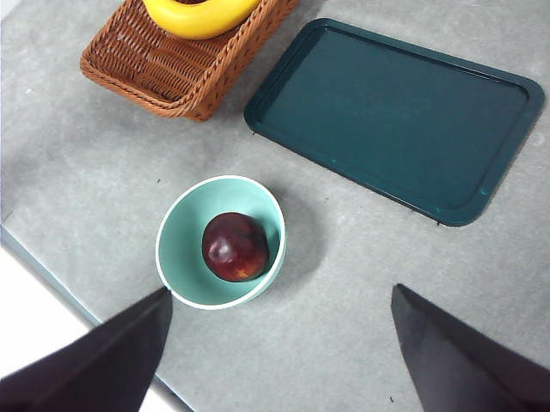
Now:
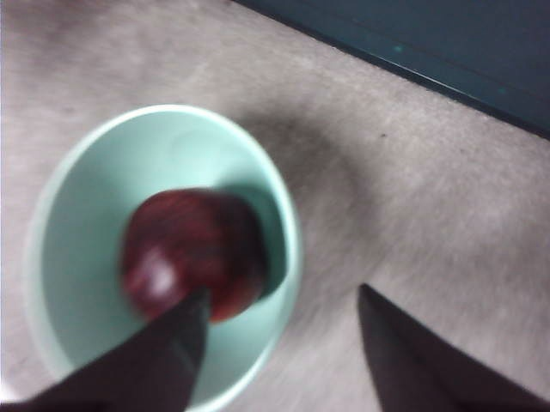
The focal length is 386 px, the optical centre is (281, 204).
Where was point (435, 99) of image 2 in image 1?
[350, 183]
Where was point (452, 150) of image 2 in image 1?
[357, 205]
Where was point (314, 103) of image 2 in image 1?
[294, 182]
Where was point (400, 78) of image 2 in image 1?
[335, 173]
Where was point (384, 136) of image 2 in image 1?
[327, 198]
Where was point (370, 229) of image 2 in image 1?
[319, 241]
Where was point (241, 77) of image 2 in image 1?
[259, 168]
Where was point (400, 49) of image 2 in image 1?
[335, 161]
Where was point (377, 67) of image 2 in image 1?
[325, 168]
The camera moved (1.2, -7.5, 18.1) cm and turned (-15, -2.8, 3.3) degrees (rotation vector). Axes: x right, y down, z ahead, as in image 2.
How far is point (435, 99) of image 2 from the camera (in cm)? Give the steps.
Same point in image 1: (350, 183)
Lens distortion: small
Corrected for the turn = (350, 183) rotated by (15, 2.8, -3.3) degrees = (369, 72)
Shift in x = 369 - 435 = -66 px
Pixels from centre = 369 - 281 = 88 px
Depth = (focal length * move right - pixels from centre * move ahead) / shift = (386 * 1.2 - 88 * 18.1) / (-66) = (463.2 - 1592.8) / (-66) = -1129.6 / (-66) = 17.1 cm
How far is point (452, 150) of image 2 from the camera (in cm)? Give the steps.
Same point in image 1: (357, 205)
Lens distortion: small
Corrected for the turn = (357, 205) rotated by (15, 2.8, -3.3) degrees = (377, 96)
Shift in x = 377 - 452 = -75 px
Pixels from centre = 377 - 281 = 96 px
Depth = (focal length * move right - pixels from centre * move ahead) / shift = (386 * 1.2 - 96 * 18.1) / (-75) = (463.2 - 1737.6) / (-75) = -1274.4 / (-75) = 17.0 cm
